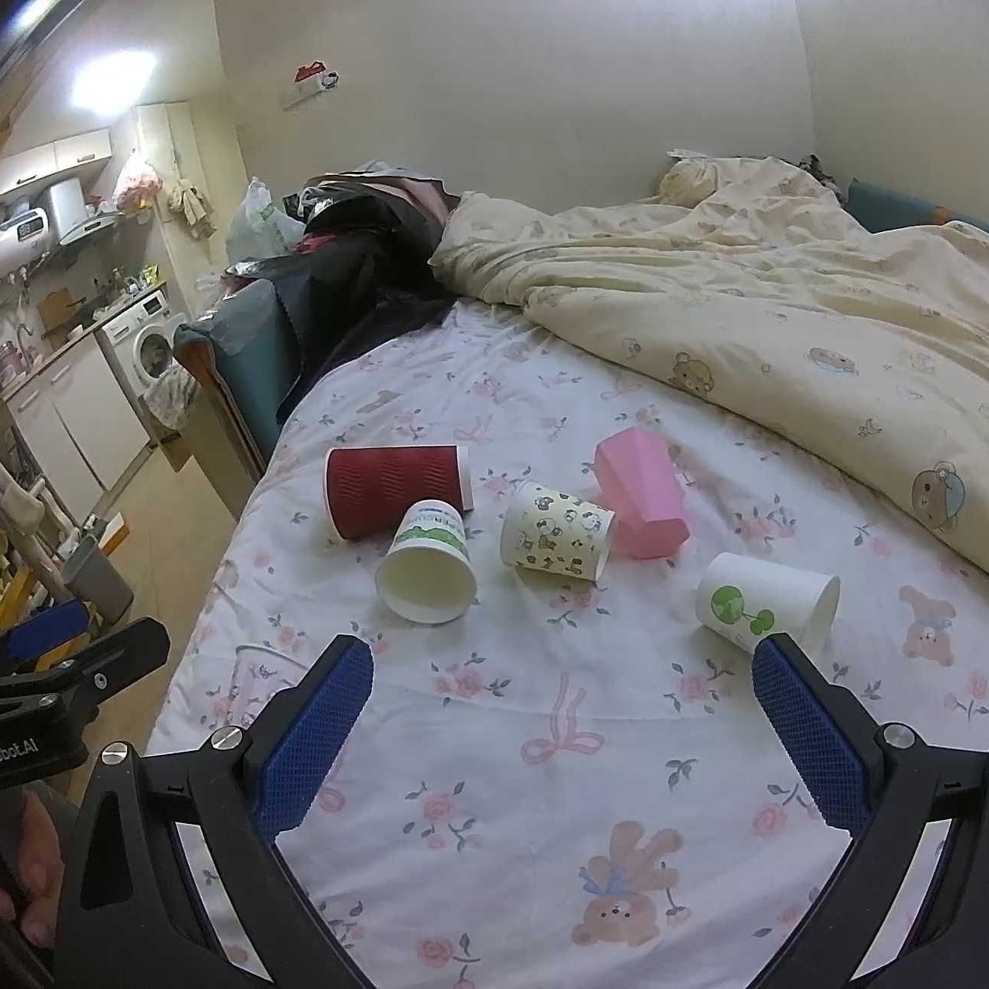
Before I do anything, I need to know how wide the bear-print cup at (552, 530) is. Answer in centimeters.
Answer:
7.6 cm
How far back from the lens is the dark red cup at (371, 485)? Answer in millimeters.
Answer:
376 mm
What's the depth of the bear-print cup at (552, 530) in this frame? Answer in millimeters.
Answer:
324 mm
